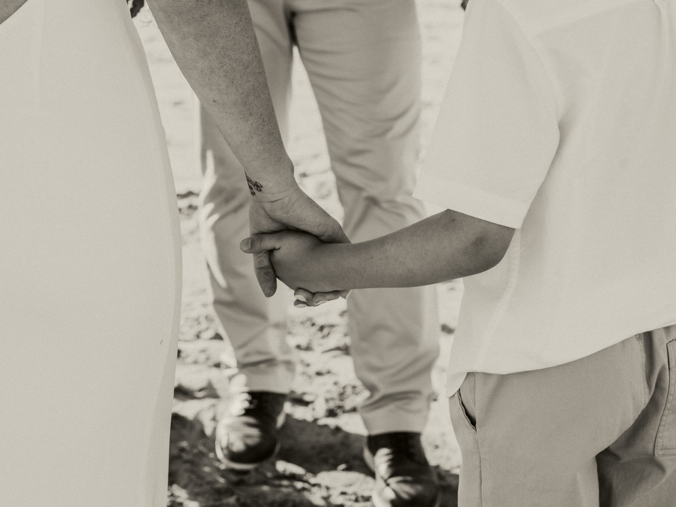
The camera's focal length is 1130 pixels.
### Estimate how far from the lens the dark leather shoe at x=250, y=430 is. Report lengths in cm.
roughly 196 cm

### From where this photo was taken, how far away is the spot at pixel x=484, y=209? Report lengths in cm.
roughly 116 cm

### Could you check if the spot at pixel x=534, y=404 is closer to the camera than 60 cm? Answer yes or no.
no

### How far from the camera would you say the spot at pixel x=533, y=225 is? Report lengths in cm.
roughly 122 cm

